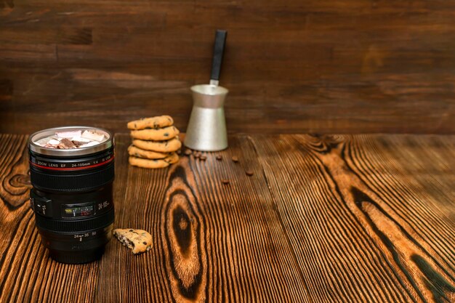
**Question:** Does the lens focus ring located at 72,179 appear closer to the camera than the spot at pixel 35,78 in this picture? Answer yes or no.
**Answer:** Yes.

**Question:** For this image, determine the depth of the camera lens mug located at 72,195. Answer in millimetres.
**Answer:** Approx. 897 millimetres.

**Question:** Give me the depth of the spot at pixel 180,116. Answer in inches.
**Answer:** Approx. 51.7 inches.

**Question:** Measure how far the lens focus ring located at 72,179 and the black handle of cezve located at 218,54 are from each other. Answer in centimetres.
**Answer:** Approx. 43.3 centimetres.

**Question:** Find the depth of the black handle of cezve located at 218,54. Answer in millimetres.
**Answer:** Approx. 1260 millimetres.

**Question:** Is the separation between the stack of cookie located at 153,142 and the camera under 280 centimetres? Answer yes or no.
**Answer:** Yes.

